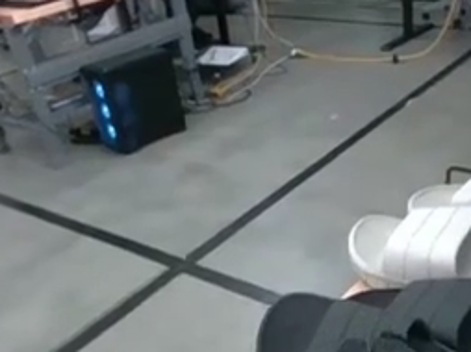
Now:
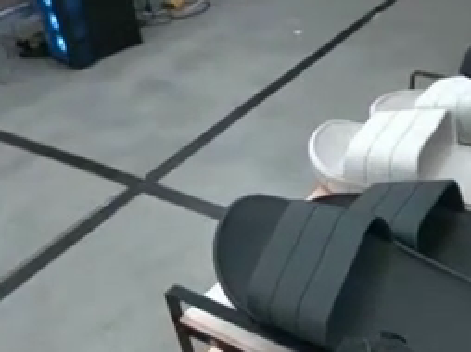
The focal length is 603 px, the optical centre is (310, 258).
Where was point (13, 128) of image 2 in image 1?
[63, 210]
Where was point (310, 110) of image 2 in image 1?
[347, 193]
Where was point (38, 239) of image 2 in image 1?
[81, 318]
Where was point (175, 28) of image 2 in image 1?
[217, 115]
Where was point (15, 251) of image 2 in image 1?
[59, 329]
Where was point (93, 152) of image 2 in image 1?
[137, 233]
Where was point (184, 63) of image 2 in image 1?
[226, 148]
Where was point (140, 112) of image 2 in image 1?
[182, 194]
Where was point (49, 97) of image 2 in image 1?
[97, 180]
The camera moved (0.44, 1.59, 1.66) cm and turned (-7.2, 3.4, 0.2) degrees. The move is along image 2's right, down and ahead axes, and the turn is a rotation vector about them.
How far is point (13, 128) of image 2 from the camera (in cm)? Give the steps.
In image 1: (63, 210)
Lens distortion: small
Corrected for the turn = (63, 210) rotated by (7.2, -3.4, -0.2) degrees = (15, 131)
Shift in y = 131 - 128 = 3 px, too small to triangulate
Depth by eye ≈ 284.3 cm
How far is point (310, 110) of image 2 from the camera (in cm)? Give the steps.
In image 1: (347, 193)
Lens distortion: small
Corrected for the turn = (347, 193) rotated by (7.2, -3.4, -0.2) degrees = (311, 115)
Shift in y = 115 - 110 = 5 px, too small to triangulate
Depth by eye ≈ 279.3 cm
